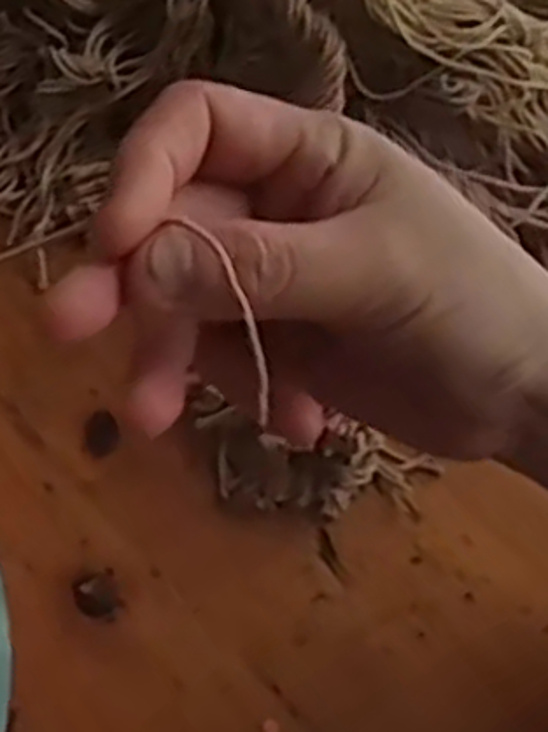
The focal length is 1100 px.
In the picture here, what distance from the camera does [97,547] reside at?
1.332 feet

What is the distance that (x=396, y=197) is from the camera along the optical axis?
25.0cm

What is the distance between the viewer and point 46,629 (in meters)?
0.39

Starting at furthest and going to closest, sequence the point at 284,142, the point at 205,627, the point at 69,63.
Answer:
the point at 69,63
the point at 205,627
the point at 284,142

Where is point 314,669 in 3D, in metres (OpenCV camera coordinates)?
(0.013, 0.103, 0.395)

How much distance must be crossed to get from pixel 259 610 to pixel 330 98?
0.604 feet

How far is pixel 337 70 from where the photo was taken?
38.8cm

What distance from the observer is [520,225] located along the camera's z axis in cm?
41.4

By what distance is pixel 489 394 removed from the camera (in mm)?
260

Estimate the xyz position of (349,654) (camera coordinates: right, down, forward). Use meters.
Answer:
(0.026, 0.098, 0.399)

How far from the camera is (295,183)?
9.85 inches

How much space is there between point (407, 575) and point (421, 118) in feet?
0.55

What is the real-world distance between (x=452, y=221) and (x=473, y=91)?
0.546 feet

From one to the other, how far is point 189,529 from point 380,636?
7.6cm

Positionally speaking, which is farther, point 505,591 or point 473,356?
point 505,591

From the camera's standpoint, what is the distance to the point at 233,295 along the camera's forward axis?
224mm

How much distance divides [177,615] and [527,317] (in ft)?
0.65

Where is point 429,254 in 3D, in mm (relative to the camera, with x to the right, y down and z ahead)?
(35, -25, 247)

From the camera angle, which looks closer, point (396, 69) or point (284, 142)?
point (284, 142)

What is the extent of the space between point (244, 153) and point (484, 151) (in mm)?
195

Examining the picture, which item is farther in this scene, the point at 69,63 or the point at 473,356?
the point at 69,63

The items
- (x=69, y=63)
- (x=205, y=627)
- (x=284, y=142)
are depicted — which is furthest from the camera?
(x=69, y=63)

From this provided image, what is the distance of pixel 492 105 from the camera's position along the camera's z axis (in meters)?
0.41
